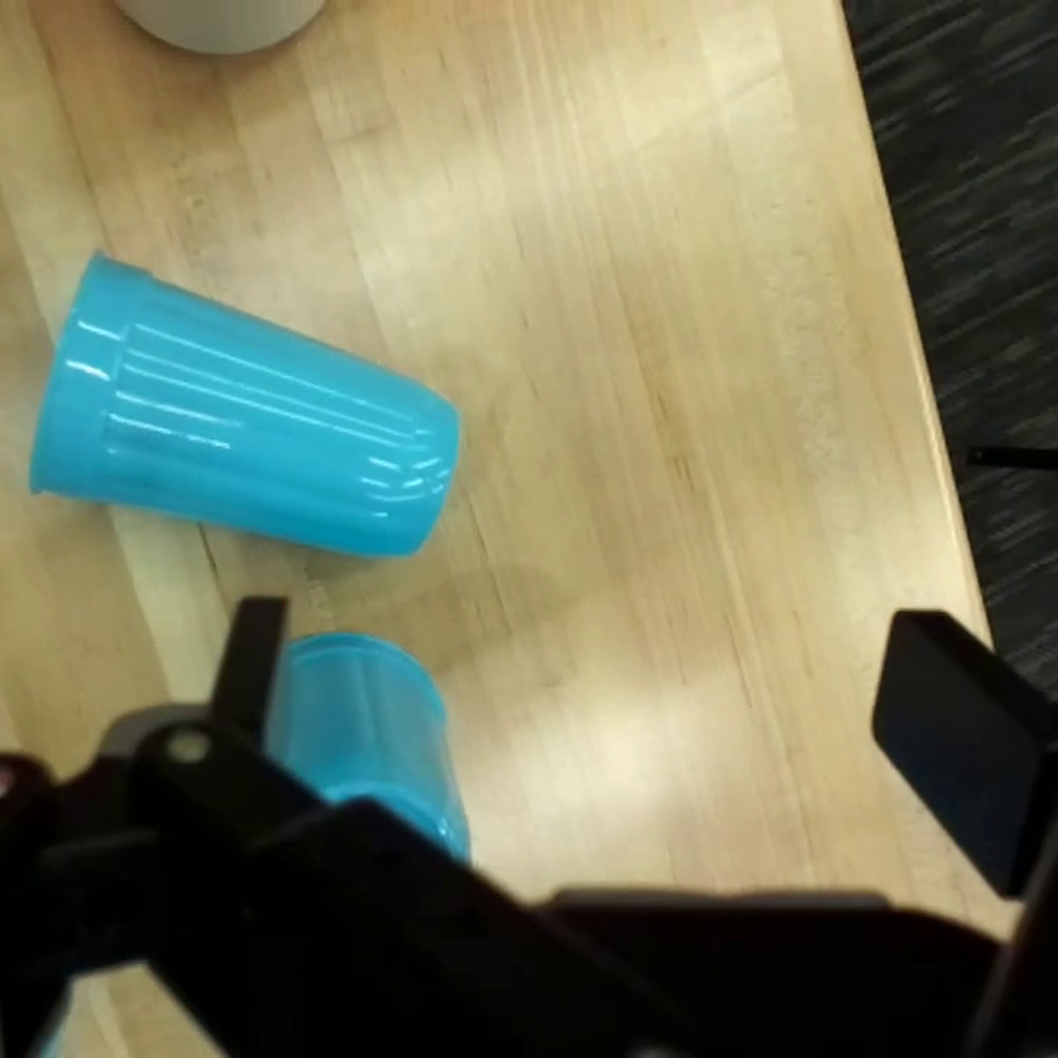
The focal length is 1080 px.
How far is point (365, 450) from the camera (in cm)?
31.9
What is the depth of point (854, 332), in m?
0.390
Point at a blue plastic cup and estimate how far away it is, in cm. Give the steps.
Pixel: (221, 423)
Edges: (51, 368), (453, 469)
Size in pixels = √((453 − 51)² + (469 − 368)²) = 414 px
Actual size ≈ 11.9 cm
Depth = focal length × actual size ÷ size in pixels = 1080 × 11.9 ÷ 414 = 31.0 cm
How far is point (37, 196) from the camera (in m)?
0.364
